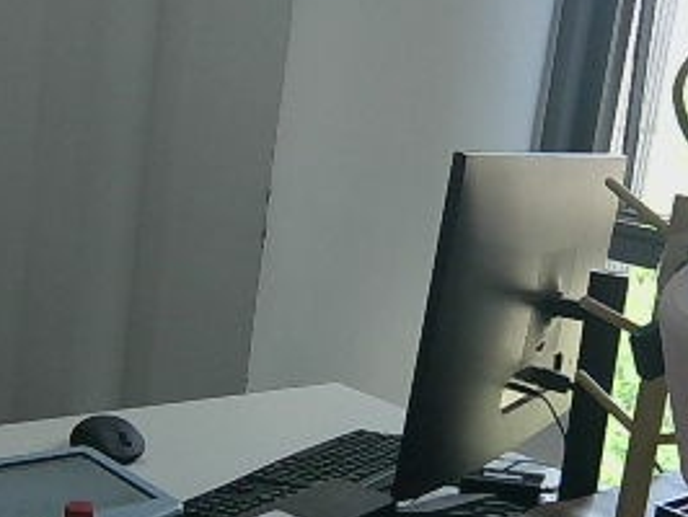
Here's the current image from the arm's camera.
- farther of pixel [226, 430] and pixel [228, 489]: pixel [226, 430]
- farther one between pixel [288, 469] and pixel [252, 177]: pixel [252, 177]
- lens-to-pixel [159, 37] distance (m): 2.70
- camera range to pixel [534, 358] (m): 1.27
